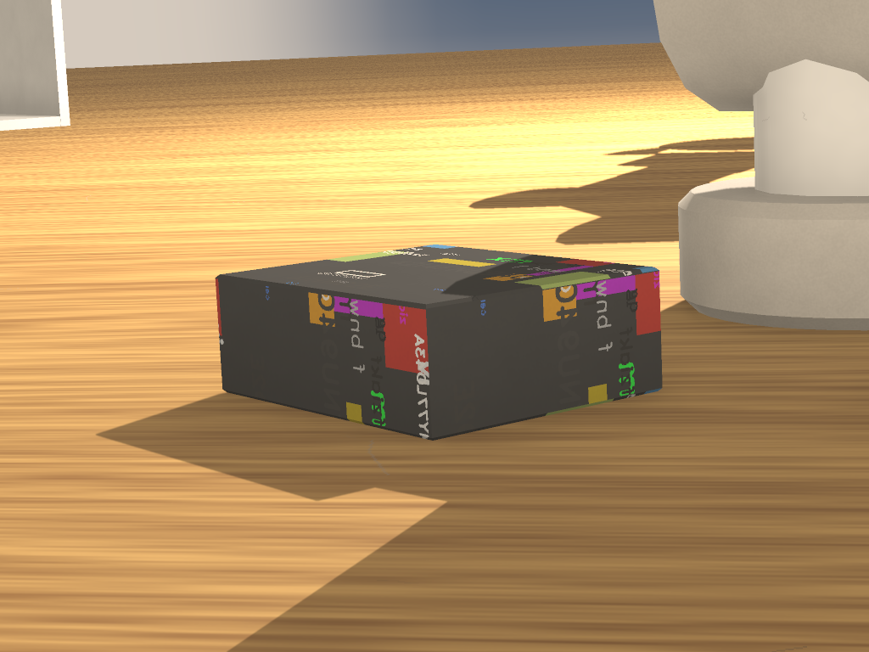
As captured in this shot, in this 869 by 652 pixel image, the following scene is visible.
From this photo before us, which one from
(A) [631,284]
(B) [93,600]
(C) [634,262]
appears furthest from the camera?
(C) [634,262]

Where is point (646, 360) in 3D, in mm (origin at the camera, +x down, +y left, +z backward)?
(8, -50, -444)

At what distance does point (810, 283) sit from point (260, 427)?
171 millimetres

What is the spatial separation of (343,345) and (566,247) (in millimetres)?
314

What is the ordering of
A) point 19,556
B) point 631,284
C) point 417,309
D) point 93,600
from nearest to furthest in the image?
point 93,600 → point 19,556 → point 417,309 → point 631,284

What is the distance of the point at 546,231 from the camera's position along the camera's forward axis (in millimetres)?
789

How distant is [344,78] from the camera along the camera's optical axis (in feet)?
10.169

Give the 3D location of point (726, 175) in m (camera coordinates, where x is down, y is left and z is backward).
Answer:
(-0.081, -0.156, -1.009)

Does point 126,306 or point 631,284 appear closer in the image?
point 631,284

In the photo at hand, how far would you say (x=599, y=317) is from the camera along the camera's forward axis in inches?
17.06

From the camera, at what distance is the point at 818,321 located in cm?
51.9

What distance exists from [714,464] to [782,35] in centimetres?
19.4

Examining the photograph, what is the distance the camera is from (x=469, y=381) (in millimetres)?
411

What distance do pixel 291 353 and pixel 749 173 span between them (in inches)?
23.99

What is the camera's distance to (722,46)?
54.6 cm

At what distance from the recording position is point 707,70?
1.830ft

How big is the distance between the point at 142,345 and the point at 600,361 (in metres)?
0.167

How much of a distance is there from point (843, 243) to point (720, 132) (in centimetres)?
85.8

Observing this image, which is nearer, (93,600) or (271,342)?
(93,600)

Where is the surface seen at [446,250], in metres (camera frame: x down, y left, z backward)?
(-0.020, -0.003, -0.495)

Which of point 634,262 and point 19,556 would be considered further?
point 634,262

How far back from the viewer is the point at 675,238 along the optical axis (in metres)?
0.745

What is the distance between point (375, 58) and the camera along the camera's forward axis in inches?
185.09
